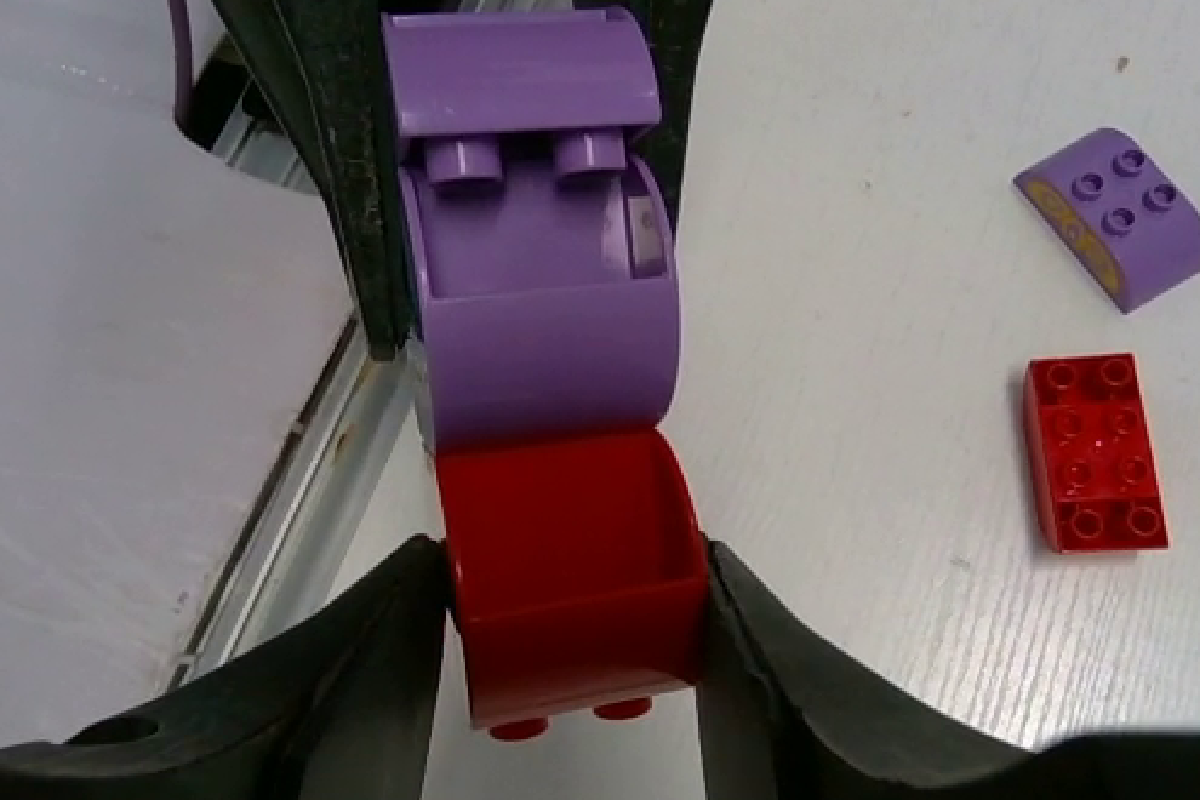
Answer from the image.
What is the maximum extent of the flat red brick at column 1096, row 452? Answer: 6.3 centimetres
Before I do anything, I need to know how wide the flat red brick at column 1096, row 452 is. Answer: 3.6 centimetres
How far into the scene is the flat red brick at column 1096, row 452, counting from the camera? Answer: 29.4 centimetres
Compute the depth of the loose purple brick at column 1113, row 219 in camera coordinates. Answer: 31.3 centimetres
